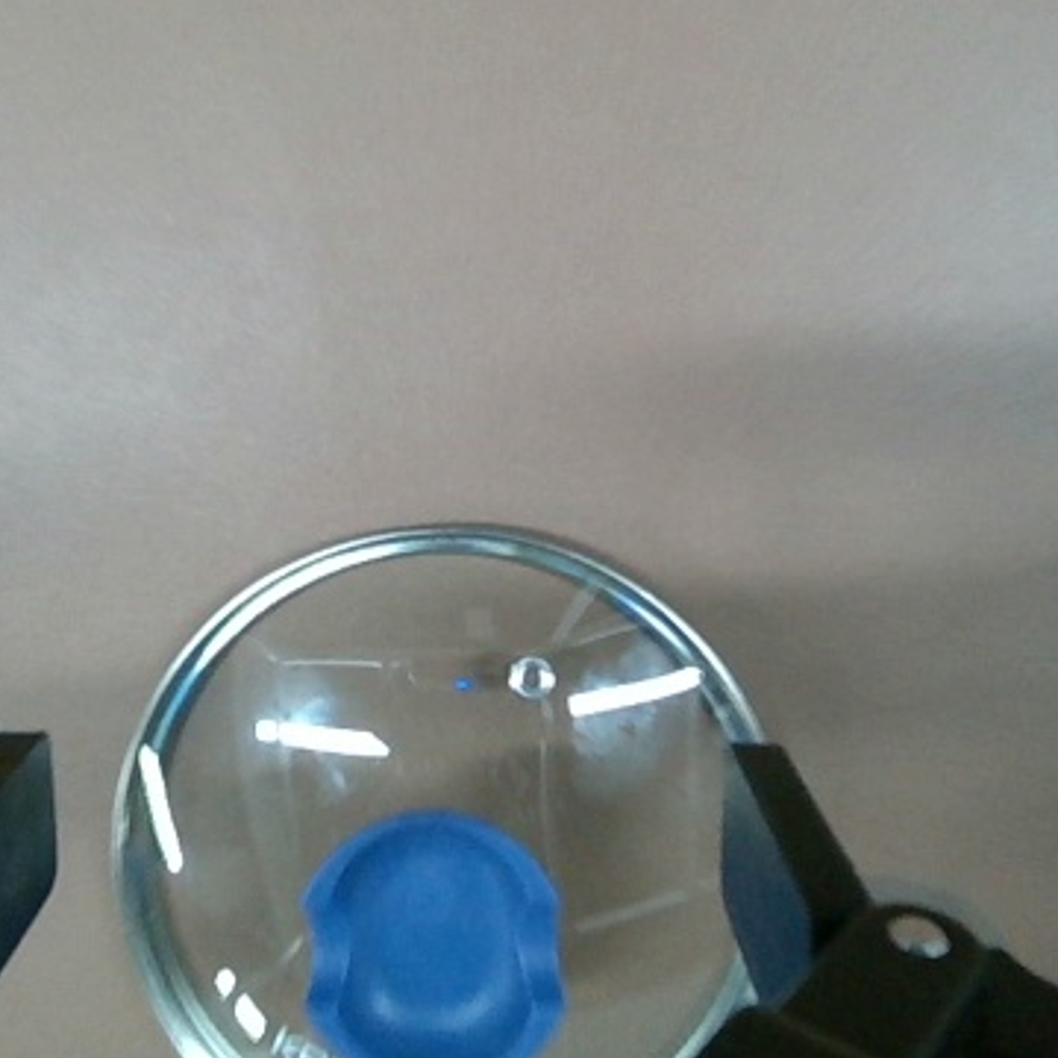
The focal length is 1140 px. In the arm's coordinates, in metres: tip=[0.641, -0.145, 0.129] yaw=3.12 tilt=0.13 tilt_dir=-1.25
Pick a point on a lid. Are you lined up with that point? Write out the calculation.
Lid: at (395, 733)
Where the gripper would land: (446, 631)
Error right in the image ≈ -0.013 m
Error up in the image ≈ -0.026 m
Image right, in the arm's axes = (cos(yaw), sin(yaw)) = (cos(3.12), sin(3.12)) = (-1.000, 0.022)
Image up, in the arm's axes = (-sin(yaw), cos(yaw)) = (-0.022, -1.000)
Move = error right × image right + error up × image up = -0.013 × (-1.000, 0.022) + (-0.026) × (-0.022, -1.000) = (0.014, 0.026) m
New position = tip + move = (0.641, -0.145) + (0.014, 0.026) = (0.655, -0.119) m
Distance to move = √(0.014² + 0.026²) = 0.030 m
Lined up (within 0.02 m)? 0.030 ≥ 0.02, so no
